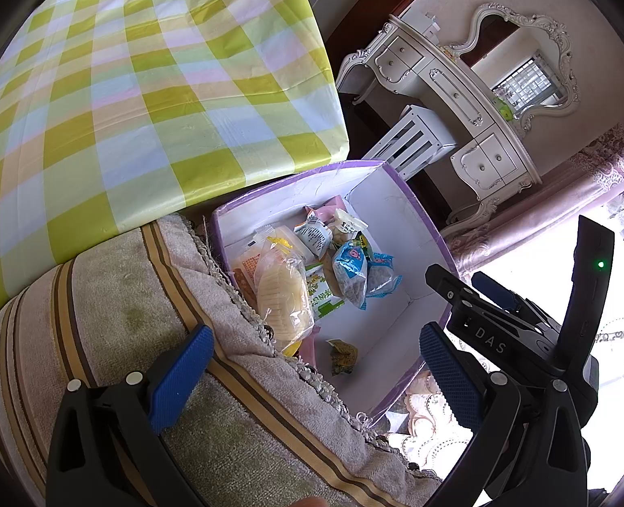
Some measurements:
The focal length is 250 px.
**Question:** Depth of the checked cloth seen at x=153, y=87 from the viewer? (Unit: centimeters)
**Answer:** around 18.2 cm

**Question:** Depth of the striped towel-covered cushion seen at x=124, y=318 from the viewer? (Unit: centimeters)
**Answer:** around 8.9 cm

**Question:** Depth of the spot at x=503, y=292 from the viewer? (Unit: centimeters)
**Answer:** around 18.4 cm

